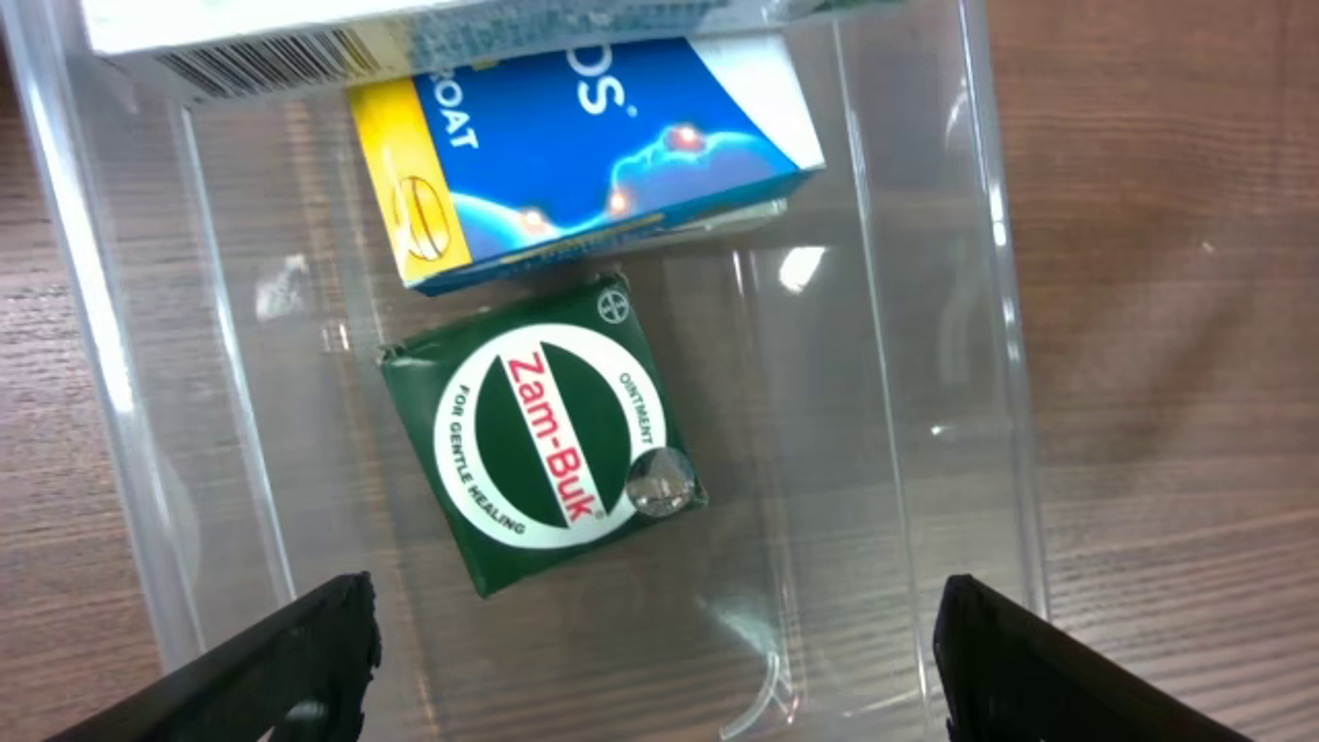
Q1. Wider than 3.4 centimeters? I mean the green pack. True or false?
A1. true

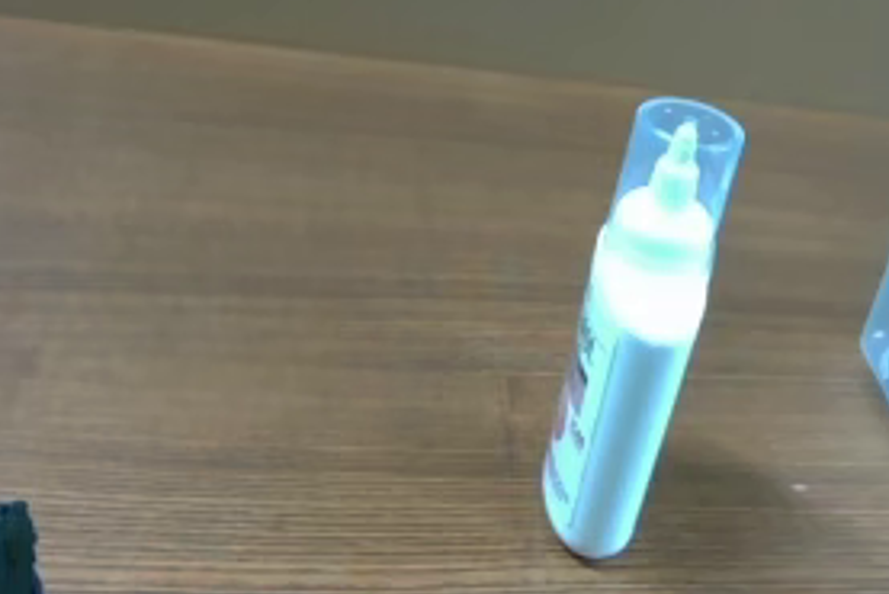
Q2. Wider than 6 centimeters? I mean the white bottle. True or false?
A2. false

